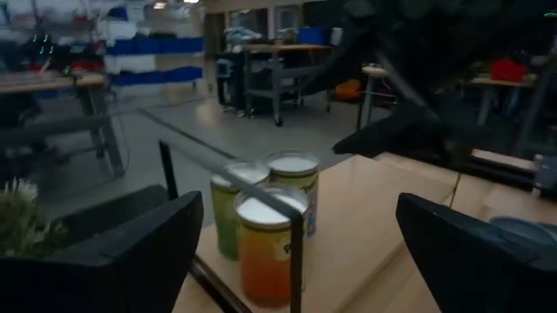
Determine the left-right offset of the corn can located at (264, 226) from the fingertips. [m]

left by 0.024 m

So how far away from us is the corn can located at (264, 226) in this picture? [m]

0.230 m

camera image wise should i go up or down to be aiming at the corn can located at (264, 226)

down

